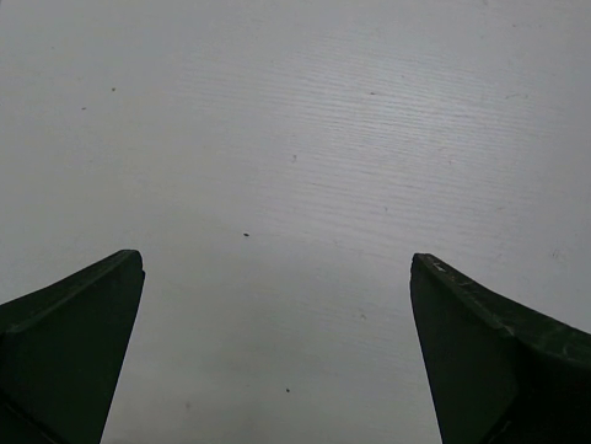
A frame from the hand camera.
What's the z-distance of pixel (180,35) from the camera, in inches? 14 inches
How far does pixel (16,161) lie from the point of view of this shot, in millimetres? 367 millimetres
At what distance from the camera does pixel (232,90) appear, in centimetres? 36 centimetres
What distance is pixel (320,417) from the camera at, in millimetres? 343 millimetres
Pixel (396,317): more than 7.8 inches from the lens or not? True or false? True
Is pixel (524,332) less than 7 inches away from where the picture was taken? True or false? True
